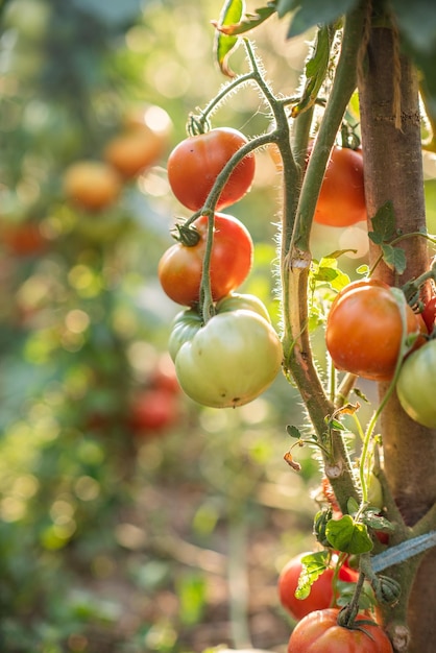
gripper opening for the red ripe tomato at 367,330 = 64 millimeters.
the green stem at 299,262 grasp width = 18 millimeters.
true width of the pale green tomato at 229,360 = 73 millimeters.
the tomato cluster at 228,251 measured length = 198 millimeters.
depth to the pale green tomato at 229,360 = 771 millimeters.
